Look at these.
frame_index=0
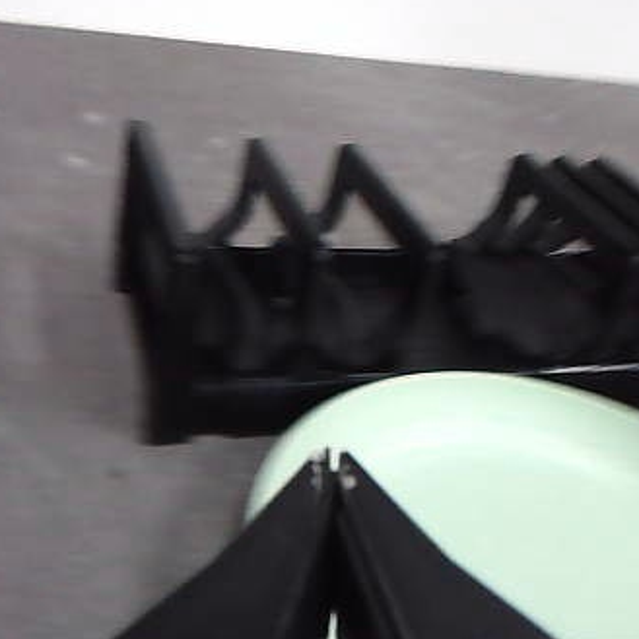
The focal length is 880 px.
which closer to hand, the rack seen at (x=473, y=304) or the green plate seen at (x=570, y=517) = The green plate
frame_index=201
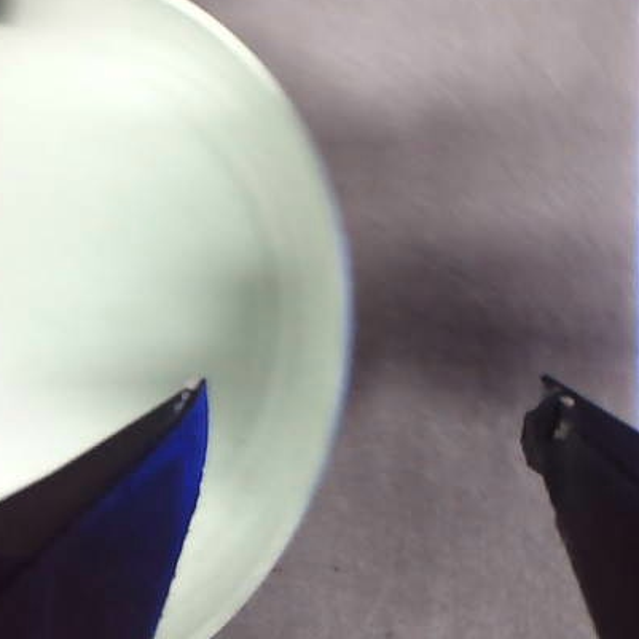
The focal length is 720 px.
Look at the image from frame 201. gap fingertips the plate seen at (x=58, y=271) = 14.4 cm
